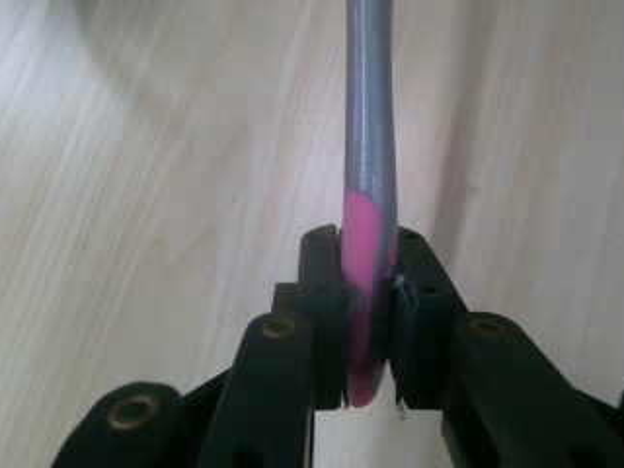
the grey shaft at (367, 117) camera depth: 8.0 cm
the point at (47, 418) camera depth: 16.3 cm
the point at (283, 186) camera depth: 15.9 cm
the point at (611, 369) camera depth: 12.6 cm
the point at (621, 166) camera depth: 13.5 cm
